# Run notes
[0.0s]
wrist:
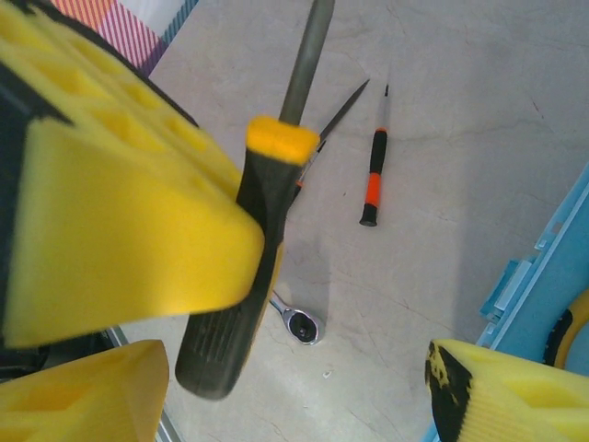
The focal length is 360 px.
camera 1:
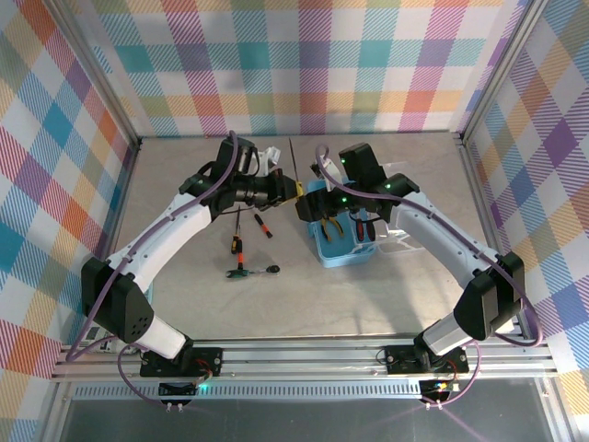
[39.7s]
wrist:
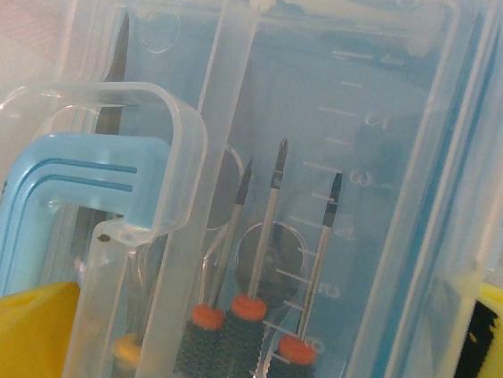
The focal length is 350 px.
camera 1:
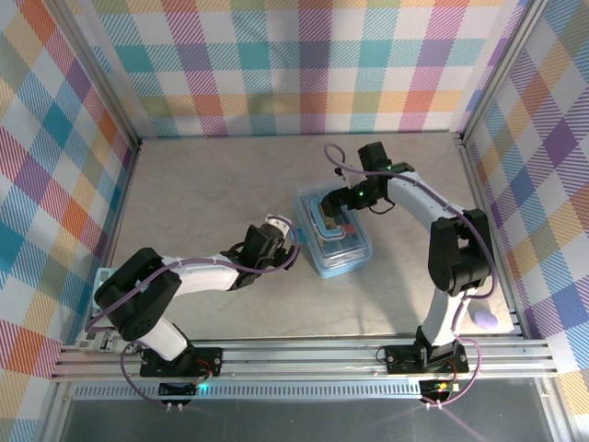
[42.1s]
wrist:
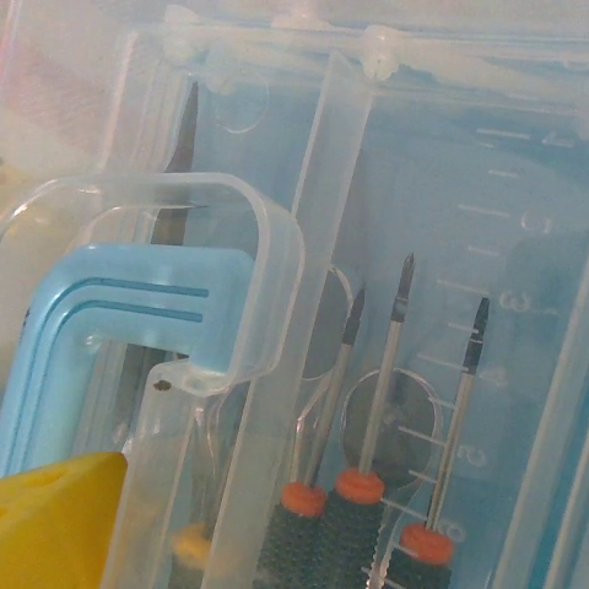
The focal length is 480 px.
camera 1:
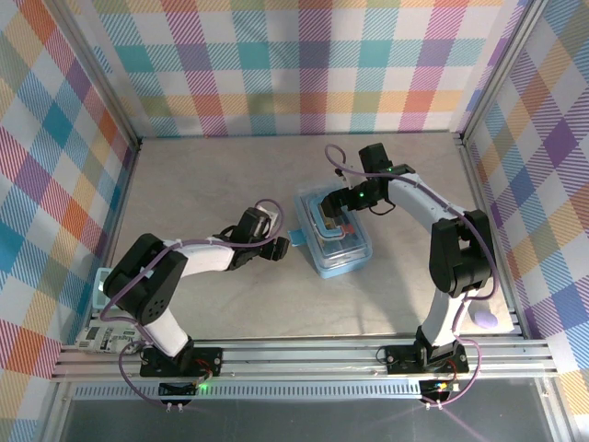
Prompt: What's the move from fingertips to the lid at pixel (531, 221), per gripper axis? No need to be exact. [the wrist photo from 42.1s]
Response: 0.06 m to the right, 0.02 m up and 0.10 m forward to get there.

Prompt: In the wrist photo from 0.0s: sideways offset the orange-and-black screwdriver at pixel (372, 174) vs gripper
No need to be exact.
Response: 0.07 m to the right to line up with the orange-and-black screwdriver at pixel (372, 174).

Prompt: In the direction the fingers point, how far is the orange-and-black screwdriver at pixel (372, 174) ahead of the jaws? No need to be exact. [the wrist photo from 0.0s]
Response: The orange-and-black screwdriver at pixel (372, 174) is 0.25 m ahead.

